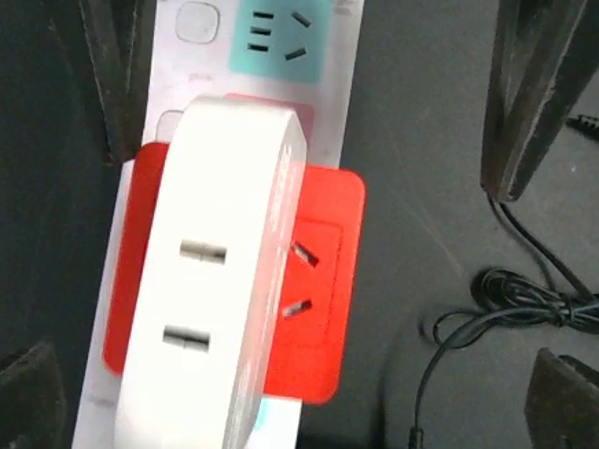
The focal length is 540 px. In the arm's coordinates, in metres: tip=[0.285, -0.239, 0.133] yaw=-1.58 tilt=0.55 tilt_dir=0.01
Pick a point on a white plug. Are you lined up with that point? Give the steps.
White plug: pixel (201, 338)
Going straight down, the gripper lands at: (298, 348)
Gap right in the picture: about -0.014 m
Gap up in the picture: about 0.010 m
Picture right, in the arm's axes = (cos(yaw), sin(yaw)) = (cos(-1.58), sin(-1.58)) = (-0.009, -1.000)
Picture up, in the arm's axes = (-sin(yaw), cos(yaw)) = (1.000, -0.009)
Move = gap right * picture right + gap up * picture up = -0.014 * (-0.009, -1.000) + 0.010 * (1.000, -0.009) = (0.010, 0.014) m
Target = tip + move = (0.285, -0.239) + (0.010, 0.014) = (0.295, -0.225) m
Distance to move = sqrt(0.010^2 + 0.014^2) = 0.017 m
Lined up (within 0.02 m)? 0.017 < 0.02, so yes
